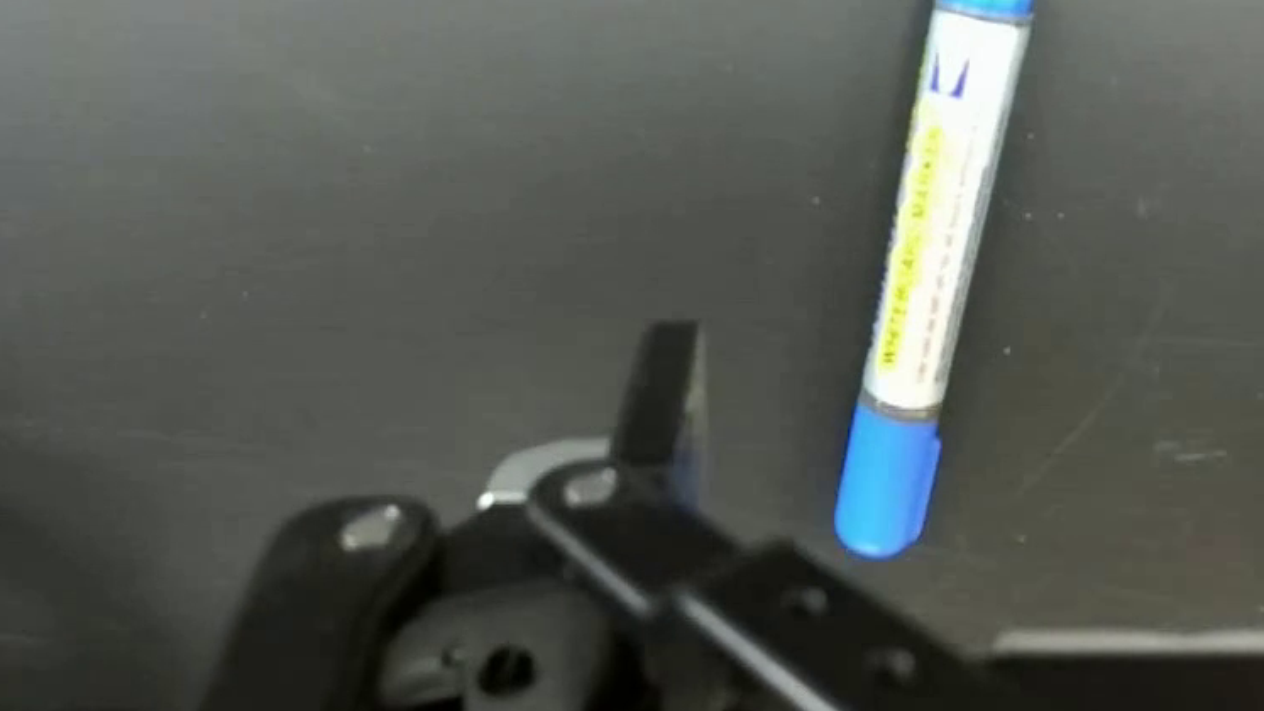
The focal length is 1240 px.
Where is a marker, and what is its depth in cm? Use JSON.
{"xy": [983, 5], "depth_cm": 23.3}
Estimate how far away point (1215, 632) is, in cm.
30.4
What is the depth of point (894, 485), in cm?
26.7
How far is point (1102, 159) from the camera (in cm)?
26.1
